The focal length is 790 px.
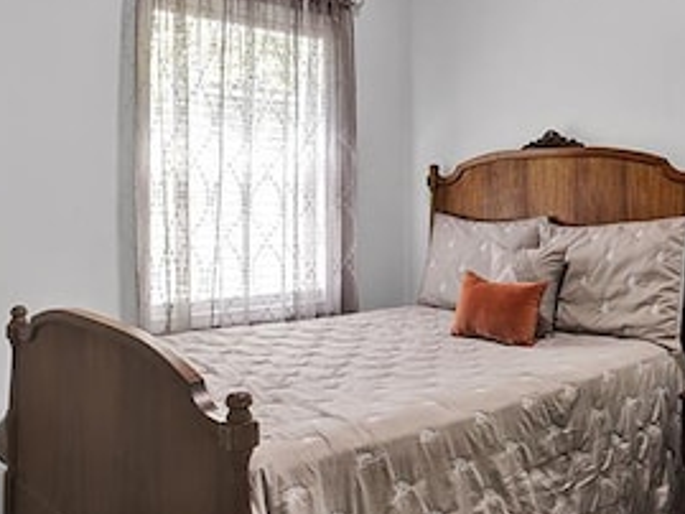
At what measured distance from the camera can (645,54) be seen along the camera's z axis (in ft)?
10.4

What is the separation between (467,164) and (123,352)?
2.28m

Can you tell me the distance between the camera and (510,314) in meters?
2.93

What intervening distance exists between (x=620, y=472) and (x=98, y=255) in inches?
83.9

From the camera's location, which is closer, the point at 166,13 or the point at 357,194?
the point at 166,13

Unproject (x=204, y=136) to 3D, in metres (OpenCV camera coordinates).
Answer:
(-0.58, -0.53, 3.46)

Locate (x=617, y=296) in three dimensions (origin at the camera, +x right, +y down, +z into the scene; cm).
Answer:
(107, 15, 299)

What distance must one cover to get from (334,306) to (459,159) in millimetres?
995

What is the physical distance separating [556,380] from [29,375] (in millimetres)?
1674

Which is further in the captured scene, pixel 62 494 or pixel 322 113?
pixel 322 113

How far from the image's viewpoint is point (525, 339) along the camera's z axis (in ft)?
9.45

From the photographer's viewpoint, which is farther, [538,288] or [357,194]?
[357,194]

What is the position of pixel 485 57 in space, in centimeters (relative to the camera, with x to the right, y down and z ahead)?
(73, -101, 387)

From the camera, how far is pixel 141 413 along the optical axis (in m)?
2.03

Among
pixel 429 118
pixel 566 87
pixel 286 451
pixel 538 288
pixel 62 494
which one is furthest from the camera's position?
pixel 429 118

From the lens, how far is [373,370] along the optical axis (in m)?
2.54

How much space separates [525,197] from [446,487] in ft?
6.18

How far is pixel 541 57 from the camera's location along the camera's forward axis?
3592 millimetres

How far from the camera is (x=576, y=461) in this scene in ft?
7.90

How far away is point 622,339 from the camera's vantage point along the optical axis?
2.93m

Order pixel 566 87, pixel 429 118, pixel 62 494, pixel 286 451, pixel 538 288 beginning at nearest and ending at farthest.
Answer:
pixel 286 451 → pixel 62 494 → pixel 538 288 → pixel 566 87 → pixel 429 118

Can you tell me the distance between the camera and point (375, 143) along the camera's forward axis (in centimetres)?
417

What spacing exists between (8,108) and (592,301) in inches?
92.1
